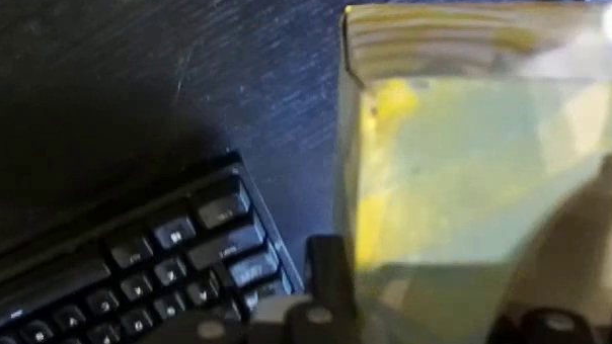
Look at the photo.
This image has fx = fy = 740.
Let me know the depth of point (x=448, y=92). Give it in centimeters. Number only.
12.7
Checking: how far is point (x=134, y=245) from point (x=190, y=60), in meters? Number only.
0.095
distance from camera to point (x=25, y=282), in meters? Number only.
0.358
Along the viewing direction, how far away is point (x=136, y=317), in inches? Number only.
14.8
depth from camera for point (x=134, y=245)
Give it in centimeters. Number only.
36.0
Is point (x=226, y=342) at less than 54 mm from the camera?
No
